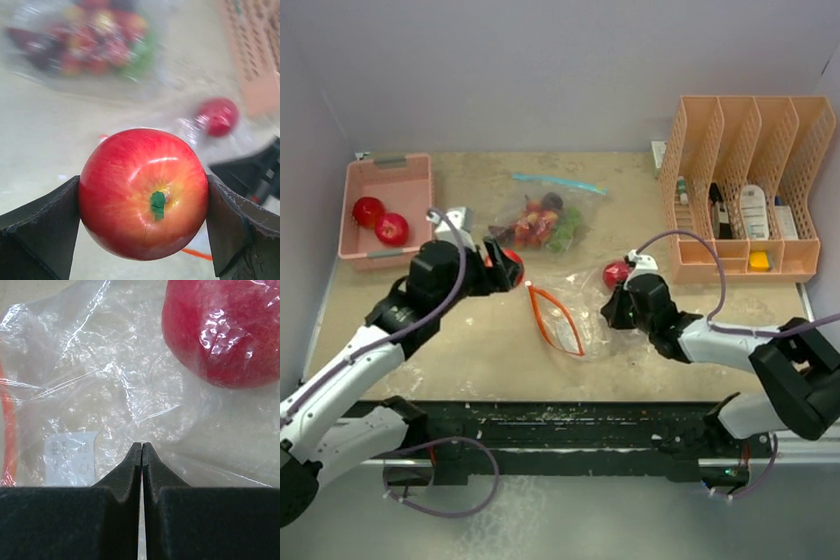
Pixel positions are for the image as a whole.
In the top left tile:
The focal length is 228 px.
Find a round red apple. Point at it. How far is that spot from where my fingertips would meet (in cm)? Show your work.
Where the fingertips would meet: pixel (145, 180), depth ≈ 14.8 cm
Round red apple: pixel (143, 192), depth ≈ 10.7 cm
Ahead = object depth - fingertip depth = 10.7 - 14.8 = -4.1 cm
Right of the fingertips ≈ 0.1 cm
Down from the fingertips ≈ -0.1 cm
Distance = √(ahead² + right² + down²) = √((-4.1)² + 0.1² + (-0.1)²) = 4.1 cm
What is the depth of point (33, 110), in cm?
30.3
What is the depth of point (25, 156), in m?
0.288
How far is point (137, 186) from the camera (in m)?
0.107
